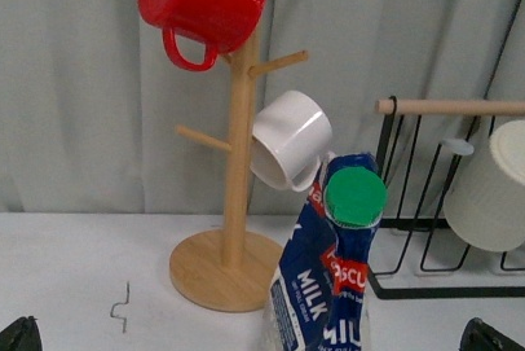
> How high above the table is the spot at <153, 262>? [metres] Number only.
0.000
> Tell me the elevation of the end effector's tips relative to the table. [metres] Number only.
0.262
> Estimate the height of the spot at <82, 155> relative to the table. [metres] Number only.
0.085
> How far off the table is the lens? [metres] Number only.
0.333
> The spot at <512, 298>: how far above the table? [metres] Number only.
0.000
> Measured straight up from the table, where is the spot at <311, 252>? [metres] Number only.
0.133
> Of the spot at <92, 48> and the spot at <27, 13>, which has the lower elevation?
spot at <92, 48>
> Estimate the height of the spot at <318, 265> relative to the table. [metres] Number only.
0.131
